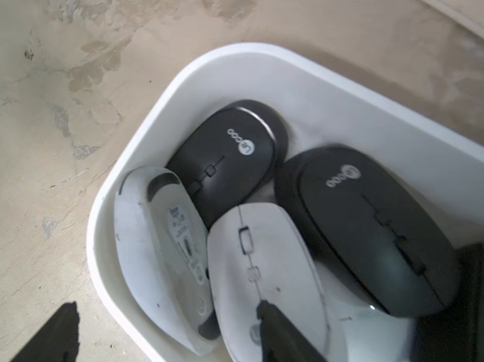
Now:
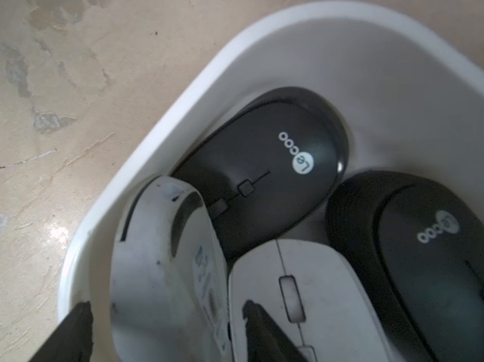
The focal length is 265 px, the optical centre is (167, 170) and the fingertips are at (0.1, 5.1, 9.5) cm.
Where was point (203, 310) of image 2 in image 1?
[178, 244]
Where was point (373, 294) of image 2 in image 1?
[302, 229]
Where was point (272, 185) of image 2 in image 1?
[228, 166]
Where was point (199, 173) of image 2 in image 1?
[180, 166]
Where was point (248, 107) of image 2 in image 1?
[209, 117]
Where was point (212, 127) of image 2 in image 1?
[187, 134]
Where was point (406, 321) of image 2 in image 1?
[322, 242]
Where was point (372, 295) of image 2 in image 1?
[302, 231]
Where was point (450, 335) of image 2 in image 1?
[357, 248]
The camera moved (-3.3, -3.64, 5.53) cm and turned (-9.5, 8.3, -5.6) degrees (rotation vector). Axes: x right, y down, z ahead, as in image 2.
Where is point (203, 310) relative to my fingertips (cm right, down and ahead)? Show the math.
Match in image 1: (178, 244)
Lens distortion: small
With the camera's turn undone = (178, 244) rotated by (9.5, -8.3, 5.6) degrees = (135, 197)
Disparity in y = 197 − 310 = -113 px
Pixels from centre = 197 − 170 = 27 px
Depth = (focal length × move down − pixels from centre × move ahead) / disparity = (265 × (-3.64) − 27 × 5.53) / (-113) = (-964.6 − 149.31) / (-113) = -1113.91 / (-113) = 9.9 cm
Right of the camera ≈ 1.3 cm
Down from the camera ≈ 4.8 cm
Offset = (right, down, depth) − fingertips = (1.3, 4.8, 9.9) − (0.1, 5.1, 9.5) = (1.2, -0.3, 0.4) cm
Between the fingers? yes
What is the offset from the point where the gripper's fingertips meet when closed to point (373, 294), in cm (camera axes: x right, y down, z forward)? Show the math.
Match in image 1: (302, 229)
Lens distortion: small
With the camera's turn undone = (302, 229) rotated by (9.5, -8.3, 5.6) degrees = (250, 192)
Disparity in x = 250 − 373 = -123 px
Pixels from centre = 250 − 167 = 83 px
Depth = (focal length × move right − pixels from centre × move ahead) / disparity = (265 × (-3.3) − 83 × 5.53) / (-123) = (-874.5 − 458.99) / (-123) = -1333.49 / (-123) = 10.8 cm
Right of the camera ≈ 8.4 cm
Down from the camera ≈ 4.7 cm
Offset = (right, down, depth) − fingertips = (8.4, 4.7, 10.8) − (0.1, 5.1, 9.5) = (8.3, -0.4, 1.3) cm
Between the fingers? no
